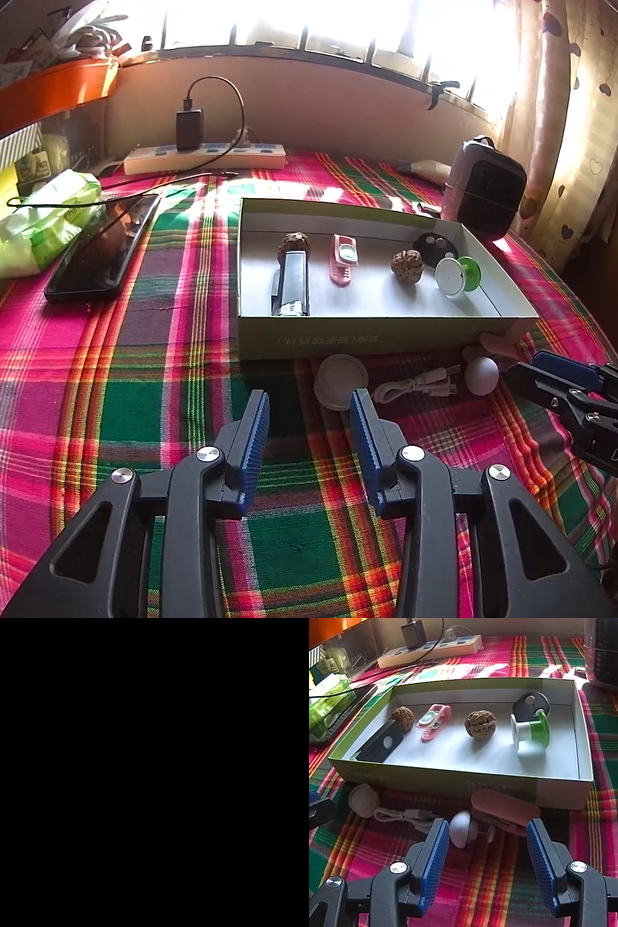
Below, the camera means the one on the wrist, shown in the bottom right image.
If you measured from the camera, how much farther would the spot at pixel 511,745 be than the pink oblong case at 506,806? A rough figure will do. About 7 centimetres
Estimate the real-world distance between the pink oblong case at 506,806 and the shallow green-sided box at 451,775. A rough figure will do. About 4 centimetres
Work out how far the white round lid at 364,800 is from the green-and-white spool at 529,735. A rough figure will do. About 16 centimetres
